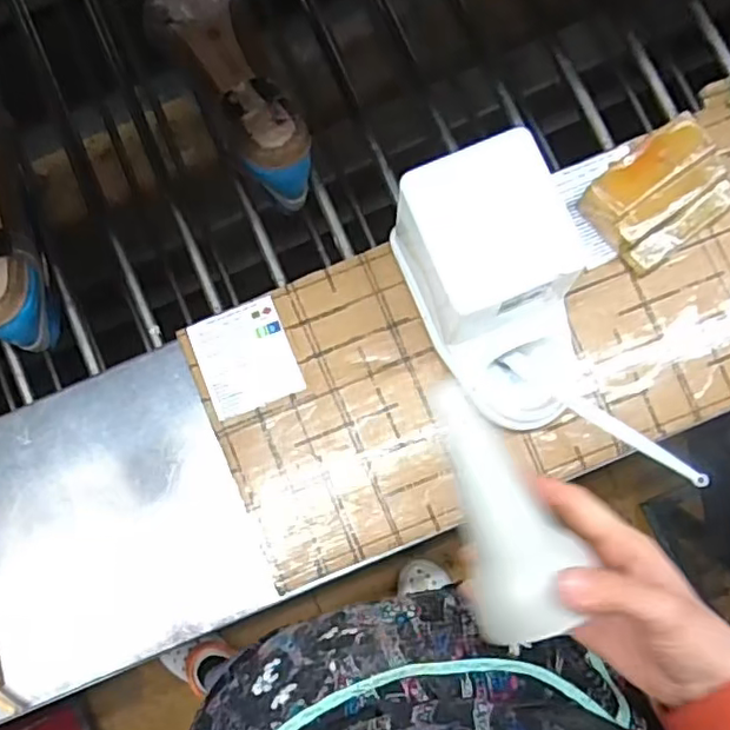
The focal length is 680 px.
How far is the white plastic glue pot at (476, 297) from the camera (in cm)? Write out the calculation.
Opposite edges: (444, 155), (559, 418)
Physical size: about 20.9 cm
Apparent size = sqrt((559 - 444)^2 + (418 - 155)^2) = 287 px
Distance = focal length * physical size / apparent size = 680 * 20.9 / 287 = 49.5 cm
